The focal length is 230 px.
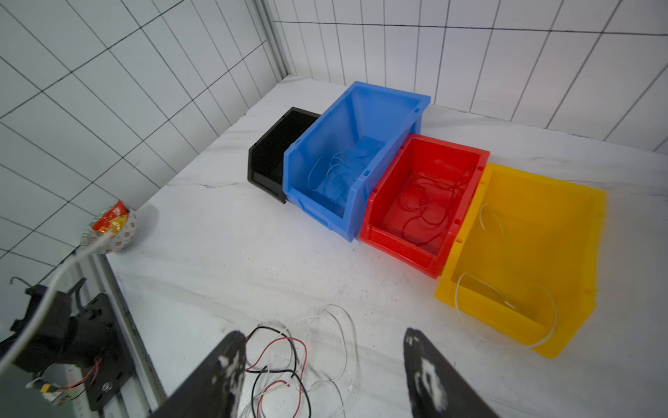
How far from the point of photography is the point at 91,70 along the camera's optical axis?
48.9cm

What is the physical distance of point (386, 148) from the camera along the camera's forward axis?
0.341 m

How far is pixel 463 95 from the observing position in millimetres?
499

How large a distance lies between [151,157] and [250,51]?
0.412m

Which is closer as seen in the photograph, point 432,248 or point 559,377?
point 559,377

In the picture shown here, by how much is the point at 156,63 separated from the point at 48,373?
625 millimetres

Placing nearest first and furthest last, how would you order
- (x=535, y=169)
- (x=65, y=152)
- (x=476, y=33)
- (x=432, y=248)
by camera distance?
1. (x=432, y=248)
2. (x=535, y=169)
3. (x=476, y=33)
4. (x=65, y=152)

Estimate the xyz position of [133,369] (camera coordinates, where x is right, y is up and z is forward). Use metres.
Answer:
(-0.311, -0.243, 0.380)

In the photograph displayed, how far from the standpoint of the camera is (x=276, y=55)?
781 mm

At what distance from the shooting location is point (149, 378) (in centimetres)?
37.0

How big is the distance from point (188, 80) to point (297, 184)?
1.529ft

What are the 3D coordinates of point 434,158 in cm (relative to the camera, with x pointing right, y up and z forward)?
(18.2, 7.9, 38.7)

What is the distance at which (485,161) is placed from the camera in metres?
0.325

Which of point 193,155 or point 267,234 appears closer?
point 267,234

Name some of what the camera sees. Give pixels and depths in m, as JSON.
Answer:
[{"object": "black plastic box", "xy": [268, 156], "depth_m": 0.518}, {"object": "small red plastic box", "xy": [398, 246], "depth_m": 0.333}, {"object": "yellow plastic box", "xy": [570, 216], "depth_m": 0.295}, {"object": "big blue plastic box", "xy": [311, 202], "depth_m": 0.399}, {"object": "white table", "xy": [235, 260], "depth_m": 0.444}]

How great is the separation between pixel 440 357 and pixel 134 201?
2.621 ft

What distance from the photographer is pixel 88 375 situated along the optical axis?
0.373 metres

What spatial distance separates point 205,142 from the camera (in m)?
0.727
